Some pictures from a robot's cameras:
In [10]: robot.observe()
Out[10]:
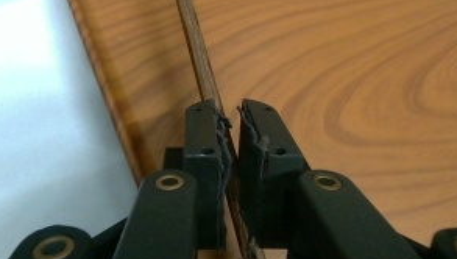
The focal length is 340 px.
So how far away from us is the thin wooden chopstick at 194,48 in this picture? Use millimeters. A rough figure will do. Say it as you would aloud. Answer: one hundred twenty-eight millimetres
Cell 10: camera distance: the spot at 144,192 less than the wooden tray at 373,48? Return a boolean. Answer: true
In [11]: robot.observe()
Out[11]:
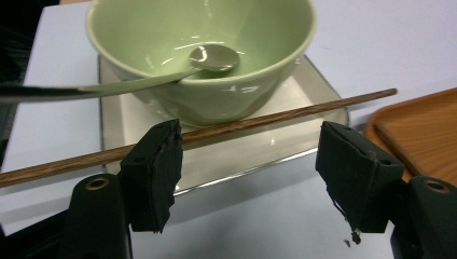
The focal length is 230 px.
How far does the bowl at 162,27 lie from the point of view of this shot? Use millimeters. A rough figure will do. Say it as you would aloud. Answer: one hundred sixty-eight millimetres
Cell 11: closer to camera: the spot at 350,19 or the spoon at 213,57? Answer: the spoon at 213,57
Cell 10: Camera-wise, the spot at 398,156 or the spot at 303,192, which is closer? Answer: the spot at 303,192
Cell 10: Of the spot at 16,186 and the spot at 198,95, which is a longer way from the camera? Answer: the spot at 198,95
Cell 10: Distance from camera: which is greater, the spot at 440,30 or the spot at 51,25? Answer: the spot at 440,30
